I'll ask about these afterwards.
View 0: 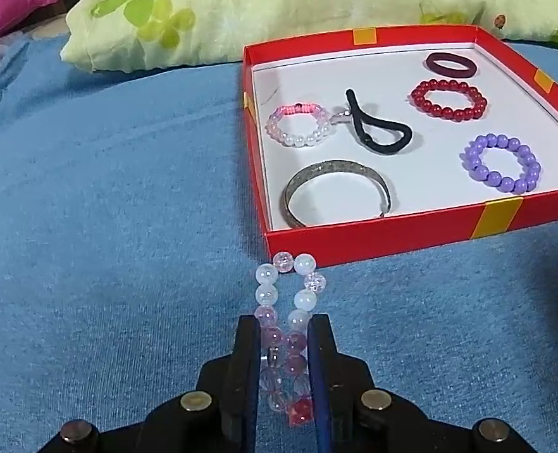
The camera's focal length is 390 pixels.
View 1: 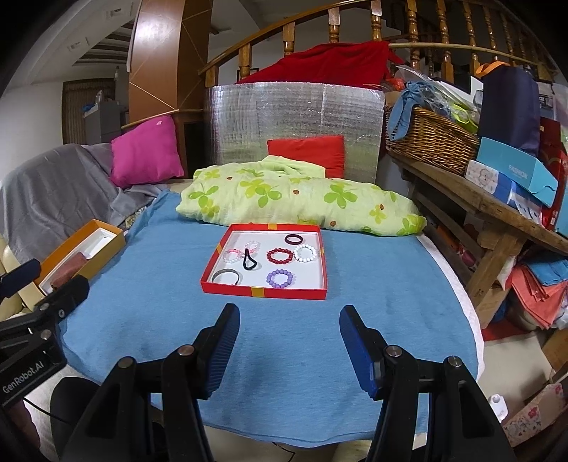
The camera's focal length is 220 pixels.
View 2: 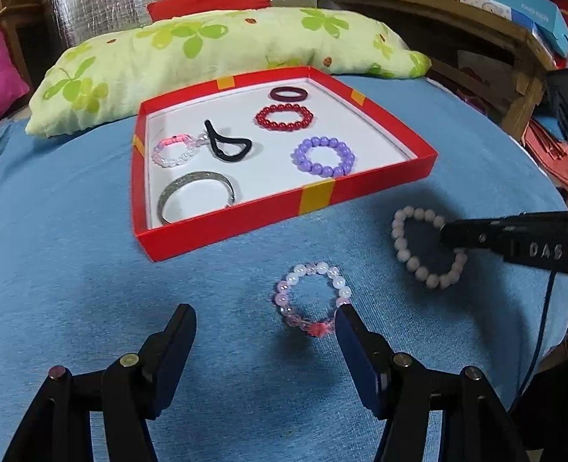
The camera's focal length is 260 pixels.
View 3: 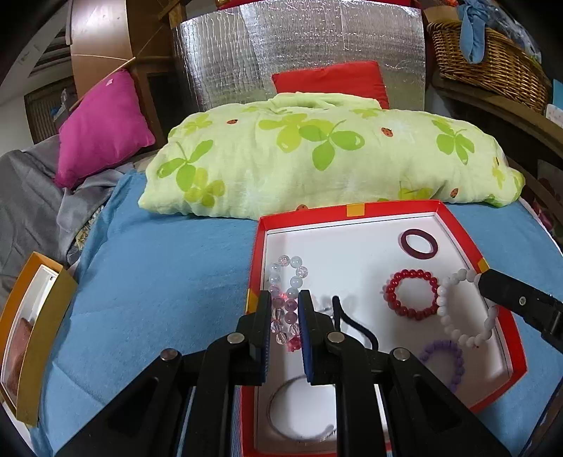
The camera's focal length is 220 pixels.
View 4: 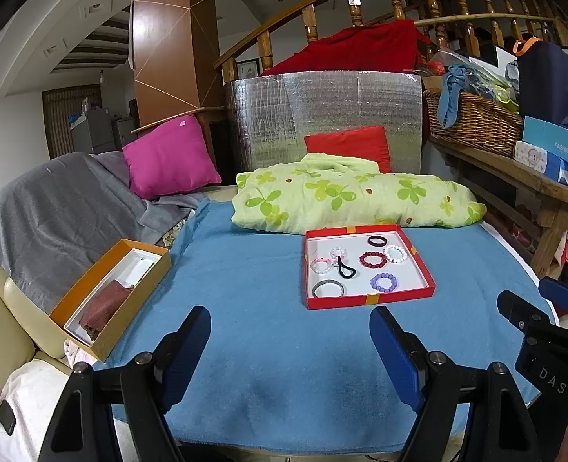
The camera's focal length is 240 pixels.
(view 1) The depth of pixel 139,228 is 0.679 meters.
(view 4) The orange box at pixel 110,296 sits 0.465 meters from the camera.
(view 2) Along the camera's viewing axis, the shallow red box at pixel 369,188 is 0.205 meters out.
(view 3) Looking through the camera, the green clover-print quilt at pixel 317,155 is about 0.269 meters away.
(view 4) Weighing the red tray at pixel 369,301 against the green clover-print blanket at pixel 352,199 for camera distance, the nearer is the red tray.
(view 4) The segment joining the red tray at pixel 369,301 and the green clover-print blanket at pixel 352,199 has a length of 0.323 meters.
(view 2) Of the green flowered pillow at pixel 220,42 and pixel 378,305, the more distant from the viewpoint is the green flowered pillow at pixel 220,42.
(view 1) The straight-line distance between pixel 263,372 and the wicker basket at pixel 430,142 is 0.892 meters.
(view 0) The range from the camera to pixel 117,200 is 0.266 meters.
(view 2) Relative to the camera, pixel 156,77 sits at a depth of 0.303 meters.
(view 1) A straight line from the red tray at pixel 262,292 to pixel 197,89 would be 1.278 meters long.
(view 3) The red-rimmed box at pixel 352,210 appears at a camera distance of 0.271 meters.
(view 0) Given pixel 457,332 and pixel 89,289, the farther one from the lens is pixel 89,289.
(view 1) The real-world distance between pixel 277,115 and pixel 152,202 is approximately 0.783 meters.
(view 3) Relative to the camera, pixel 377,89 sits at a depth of 0.583 meters.
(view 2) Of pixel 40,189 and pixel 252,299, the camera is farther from pixel 40,189.
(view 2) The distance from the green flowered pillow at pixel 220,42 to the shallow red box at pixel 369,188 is 0.317 meters.
